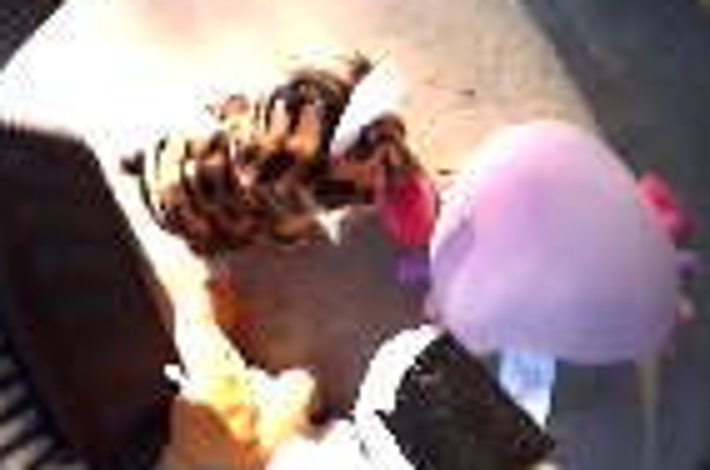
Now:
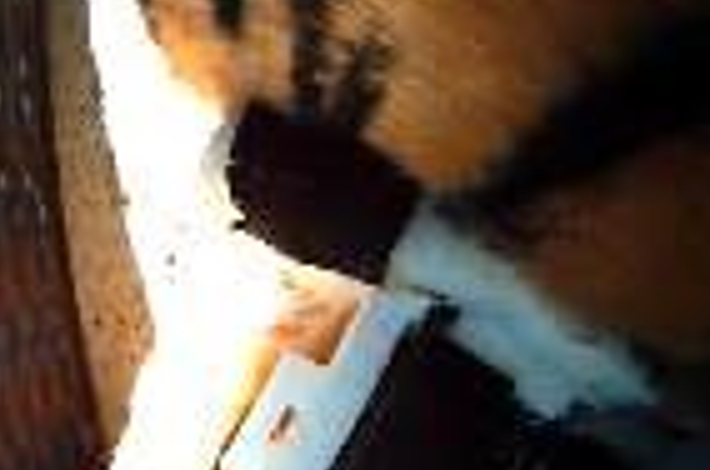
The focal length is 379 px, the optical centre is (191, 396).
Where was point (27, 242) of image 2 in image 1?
[148, 310]
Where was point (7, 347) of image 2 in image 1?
[150, 342]
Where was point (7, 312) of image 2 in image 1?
[147, 332]
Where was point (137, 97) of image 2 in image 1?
[170, 256]
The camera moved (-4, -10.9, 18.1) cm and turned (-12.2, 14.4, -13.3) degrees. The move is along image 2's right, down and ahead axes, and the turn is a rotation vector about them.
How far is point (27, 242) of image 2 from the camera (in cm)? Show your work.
Match in image 1: (148, 310)
Lens distortion: too large to triangulate
Depth by eye ≈ 9.5 cm
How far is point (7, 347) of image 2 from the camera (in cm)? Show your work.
Match in image 1: (150, 342)
Lens distortion: too large to triangulate
Depth by eye ≈ 9.3 cm
